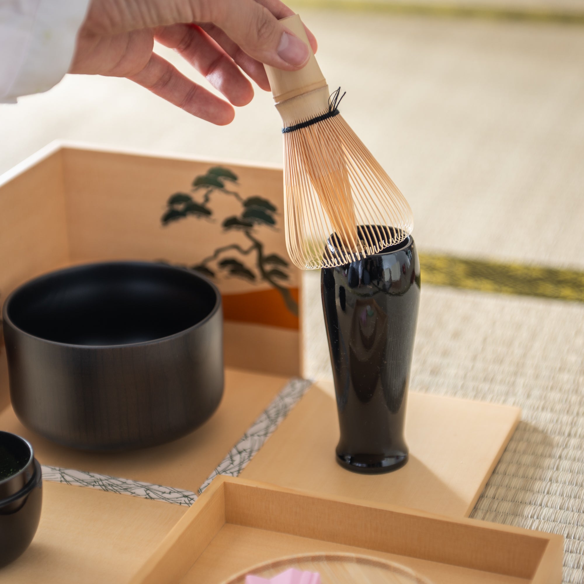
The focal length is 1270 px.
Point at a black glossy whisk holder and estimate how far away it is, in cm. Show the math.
Position in the image: (372, 349)
Opposite edges: (368, 472), (377, 227)
Size in pixels = sqrt((377 - 368)^2 + (472 - 227)^2) = 245 px
Actual size ≈ 10.5 cm
Distance from the camera = focal length * actual size / size in pixels = 1270 * 10.5 / 245 = 54.4 cm
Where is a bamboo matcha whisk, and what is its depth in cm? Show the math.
Position in the image: (330, 175)
Opposite edges: (283, 20), (358, 258)
Size in pixels = sqrt((358 - 283)^2 + (258 - 20)^2) = 250 px
Actual size ≈ 10.2 cm
Distance from the camera = focal length * actual size / size in pixels = 1270 * 10.2 / 250 = 51.8 cm
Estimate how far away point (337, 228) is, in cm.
52.3
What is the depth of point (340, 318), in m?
0.535
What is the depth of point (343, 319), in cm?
53.4
